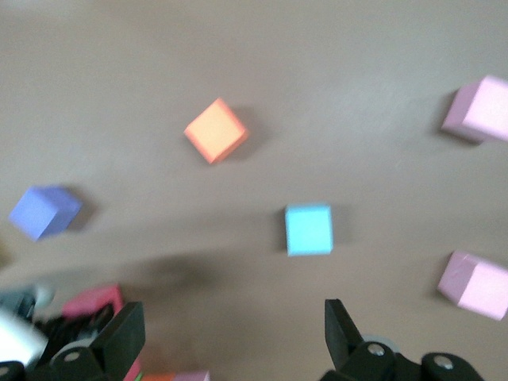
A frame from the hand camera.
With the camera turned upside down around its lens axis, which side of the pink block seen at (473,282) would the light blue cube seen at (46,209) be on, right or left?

right

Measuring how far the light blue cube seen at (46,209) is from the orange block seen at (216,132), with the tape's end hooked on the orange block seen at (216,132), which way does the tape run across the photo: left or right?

left

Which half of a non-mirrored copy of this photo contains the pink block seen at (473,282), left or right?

right

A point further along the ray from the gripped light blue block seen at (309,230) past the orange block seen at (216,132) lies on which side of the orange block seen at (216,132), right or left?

left

